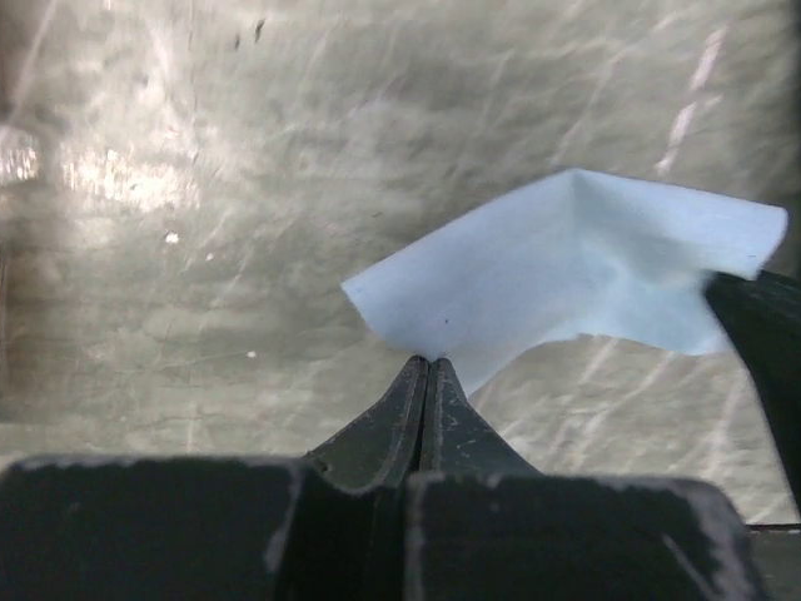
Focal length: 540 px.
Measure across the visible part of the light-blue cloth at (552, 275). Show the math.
True size: about 11.9 cm
Opposite edges: (358, 309), (781, 237)
Size in the image = sqrt((781 - 358)^2 + (309 - 237)^2) = 429 px
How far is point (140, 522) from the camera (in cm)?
3.2
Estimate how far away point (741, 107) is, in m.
0.180
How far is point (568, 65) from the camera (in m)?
0.160
